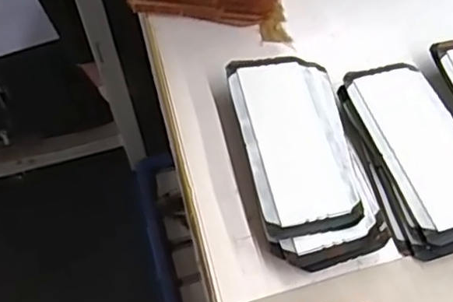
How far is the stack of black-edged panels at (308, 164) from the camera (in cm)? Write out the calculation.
Opposite edges: (270, 58), (338, 264)
True span: about 16.9 cm
Span in the image = sqrt((338 - 270)^2 + (264 - 58)^2) = 217 px
Focal length: about 620 px
Depth = focal length * true span / span in the image = 620 * 16.9 / 217 = 48.3 cm
